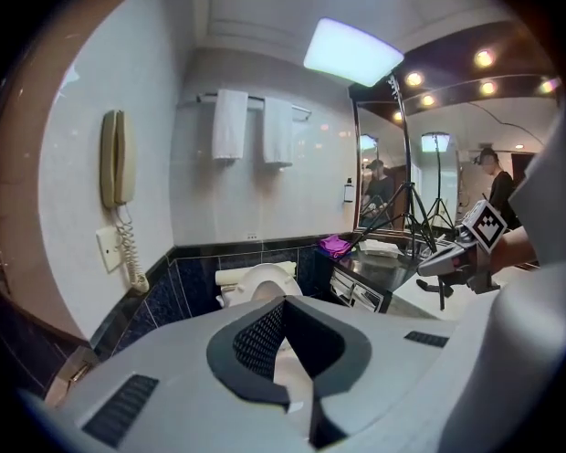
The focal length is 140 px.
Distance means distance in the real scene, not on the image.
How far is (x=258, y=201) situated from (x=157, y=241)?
0.492 metres

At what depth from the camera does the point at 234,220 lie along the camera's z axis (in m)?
0.673

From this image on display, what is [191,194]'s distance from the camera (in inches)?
22.62

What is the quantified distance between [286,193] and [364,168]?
2.277ft

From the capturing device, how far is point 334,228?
3.031ft

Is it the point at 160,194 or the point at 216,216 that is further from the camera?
the point at 216,216

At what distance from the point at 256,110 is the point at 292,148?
30.5cm

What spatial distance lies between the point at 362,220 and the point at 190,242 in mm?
1156

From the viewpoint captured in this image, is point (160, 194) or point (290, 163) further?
point (290, 163)

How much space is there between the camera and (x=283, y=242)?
794 mm

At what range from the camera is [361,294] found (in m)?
0.554

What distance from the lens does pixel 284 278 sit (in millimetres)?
608

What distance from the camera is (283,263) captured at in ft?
2.533

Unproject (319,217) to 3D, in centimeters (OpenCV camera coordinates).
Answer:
(22.9, -5.5, 85.8)

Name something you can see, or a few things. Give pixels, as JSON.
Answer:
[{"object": "tripod", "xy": [411, 208]}, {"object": "mirror", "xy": [451, 168]}]

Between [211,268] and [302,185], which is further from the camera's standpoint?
[302,185]

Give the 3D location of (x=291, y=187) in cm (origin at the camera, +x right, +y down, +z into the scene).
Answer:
(4.8, -21.8, 75.5)

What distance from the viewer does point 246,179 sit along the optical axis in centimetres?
65.6
